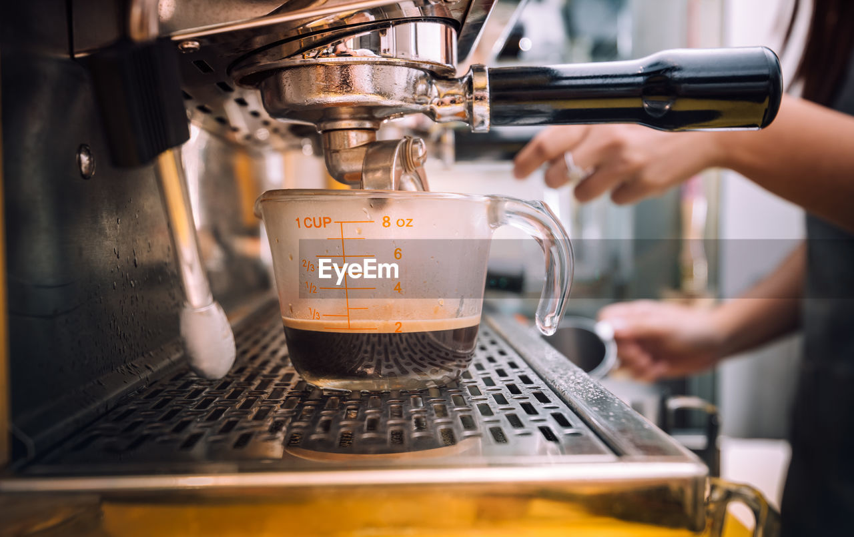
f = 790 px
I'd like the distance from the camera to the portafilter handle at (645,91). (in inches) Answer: Roughly 12.0 inches
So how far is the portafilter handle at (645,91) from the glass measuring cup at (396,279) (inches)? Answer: Roughly 4.7 inches
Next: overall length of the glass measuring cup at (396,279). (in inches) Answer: Roughly 4.6 inches
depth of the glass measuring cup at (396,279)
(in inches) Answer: Roughly 12.2 inches
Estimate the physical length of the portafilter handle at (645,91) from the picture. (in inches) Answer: Roughly 4.4 inches
